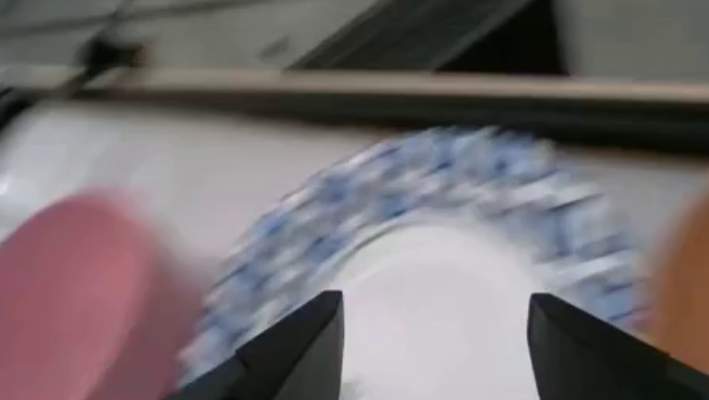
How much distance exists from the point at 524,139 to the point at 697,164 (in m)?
0.09

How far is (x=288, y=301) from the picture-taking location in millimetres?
237

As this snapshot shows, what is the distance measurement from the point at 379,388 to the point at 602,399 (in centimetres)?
16.2

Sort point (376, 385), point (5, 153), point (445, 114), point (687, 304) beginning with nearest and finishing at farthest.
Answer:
point (687, 304) < point (376, 385) < point (445, 114) < point (5, 153)

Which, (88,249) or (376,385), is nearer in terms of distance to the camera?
(376,385)

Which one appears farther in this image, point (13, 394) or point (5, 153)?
point (5, 153)

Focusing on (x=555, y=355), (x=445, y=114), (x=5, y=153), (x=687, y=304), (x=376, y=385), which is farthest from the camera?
(x=5, y=153)

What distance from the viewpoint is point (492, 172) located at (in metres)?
0.22

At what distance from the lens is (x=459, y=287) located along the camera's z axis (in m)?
0.23

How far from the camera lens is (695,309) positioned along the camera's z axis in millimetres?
158

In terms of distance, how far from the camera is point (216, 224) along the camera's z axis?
0.36 m

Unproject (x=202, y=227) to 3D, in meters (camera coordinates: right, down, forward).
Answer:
(-0.108, 0.020, 0.368)

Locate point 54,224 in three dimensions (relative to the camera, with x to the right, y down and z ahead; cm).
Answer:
(-18.1, 1.5, 31.7)

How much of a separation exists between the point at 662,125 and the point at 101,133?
1.560 feet

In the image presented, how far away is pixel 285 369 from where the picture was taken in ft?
0.23

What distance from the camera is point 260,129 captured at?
0.40m

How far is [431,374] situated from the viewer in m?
0.21

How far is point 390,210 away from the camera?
0.25 meters

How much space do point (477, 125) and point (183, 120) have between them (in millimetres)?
273

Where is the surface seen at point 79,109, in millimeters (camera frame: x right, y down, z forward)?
(-288, -94, 556)

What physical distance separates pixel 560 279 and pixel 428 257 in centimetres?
7.3

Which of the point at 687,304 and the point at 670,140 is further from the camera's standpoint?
the point at 670,140

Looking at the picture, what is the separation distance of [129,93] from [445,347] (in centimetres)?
40.7
